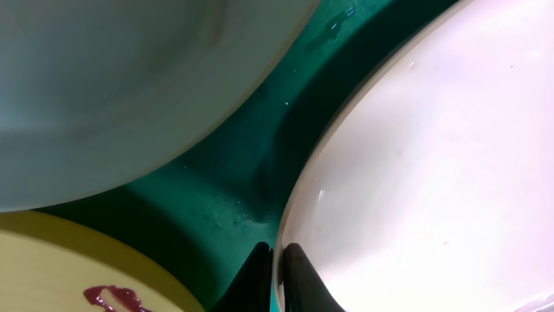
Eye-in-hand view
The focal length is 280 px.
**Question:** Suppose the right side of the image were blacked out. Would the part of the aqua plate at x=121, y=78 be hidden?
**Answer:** no

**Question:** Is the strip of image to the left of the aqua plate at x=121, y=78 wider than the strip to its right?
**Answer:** no

